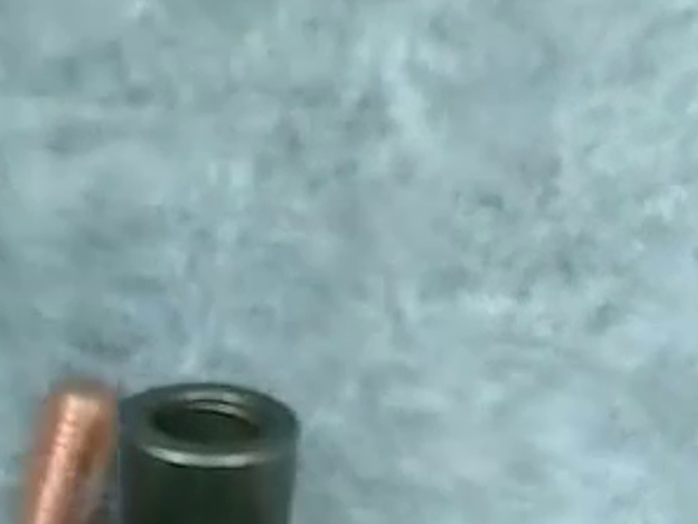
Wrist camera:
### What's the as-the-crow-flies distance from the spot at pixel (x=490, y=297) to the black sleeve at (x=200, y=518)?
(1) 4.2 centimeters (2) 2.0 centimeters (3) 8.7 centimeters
1

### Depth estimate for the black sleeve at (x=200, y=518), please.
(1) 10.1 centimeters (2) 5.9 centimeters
1

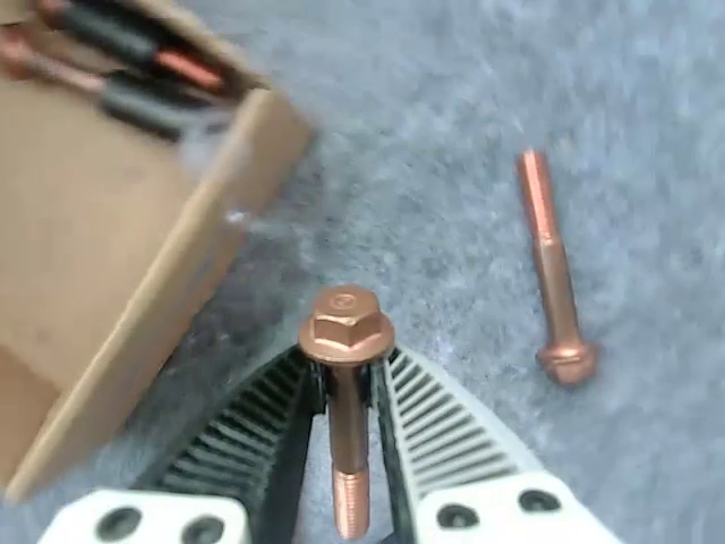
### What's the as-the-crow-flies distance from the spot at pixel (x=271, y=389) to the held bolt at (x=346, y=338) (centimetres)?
1.9 centimeters

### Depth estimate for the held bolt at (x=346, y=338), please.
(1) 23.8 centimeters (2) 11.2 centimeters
2

